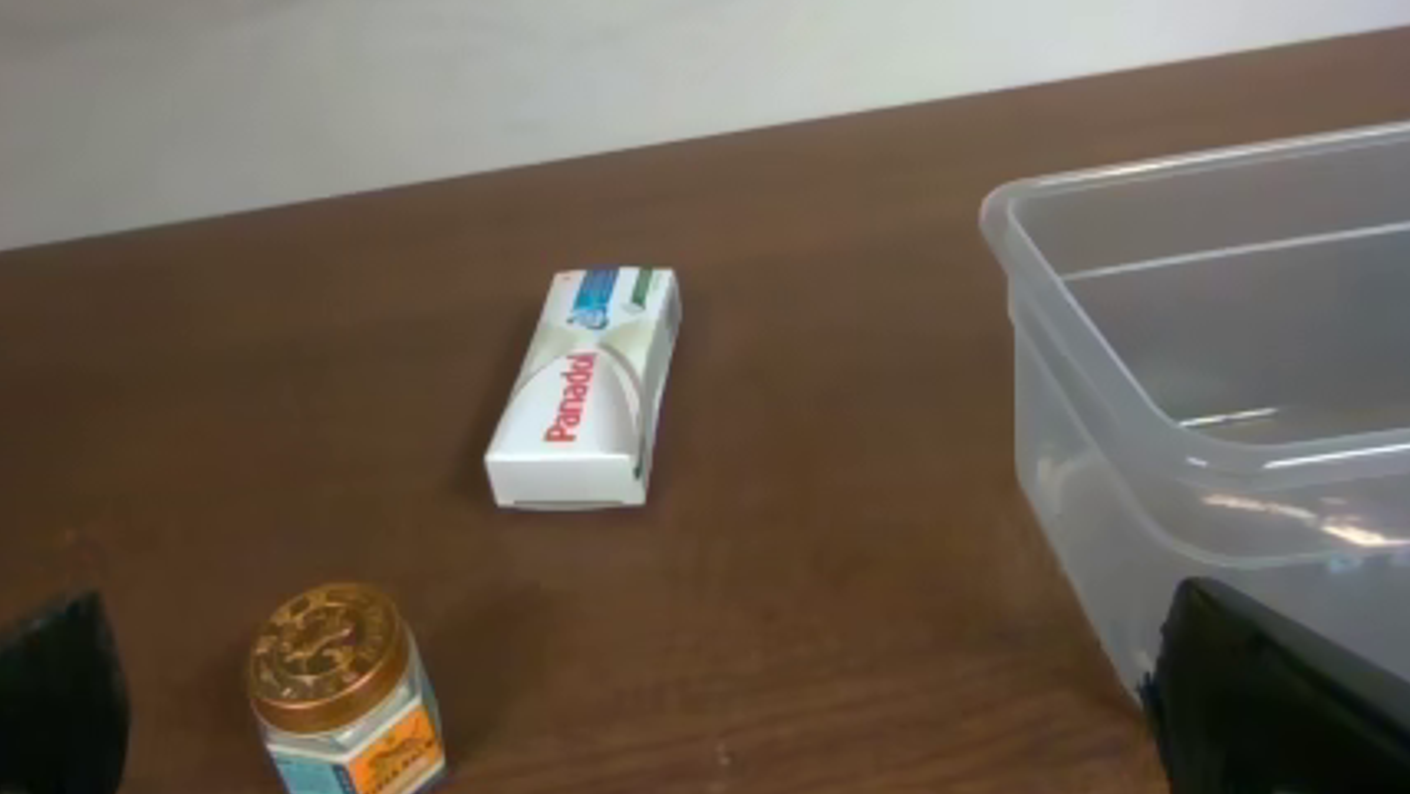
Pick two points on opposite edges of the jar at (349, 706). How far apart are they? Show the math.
True size ≈ 3.8 cm
Opposite edges: (265, 734), (425, 681)
Apparent size = √((425 - 265)² + (734 - 681)²) = 169 px
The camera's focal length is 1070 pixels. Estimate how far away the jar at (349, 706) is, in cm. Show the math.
Depth = focal length × true size / apparent size = 1070 × 3.8 / 169 = 24.1 cm
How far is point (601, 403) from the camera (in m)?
0.370
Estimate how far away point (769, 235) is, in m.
0.512
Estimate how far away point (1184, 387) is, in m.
0.347
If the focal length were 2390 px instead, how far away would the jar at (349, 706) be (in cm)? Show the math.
Depth = focal length × true size / apparent size = 2390 × 3.8 / 169 = 53.7 cm
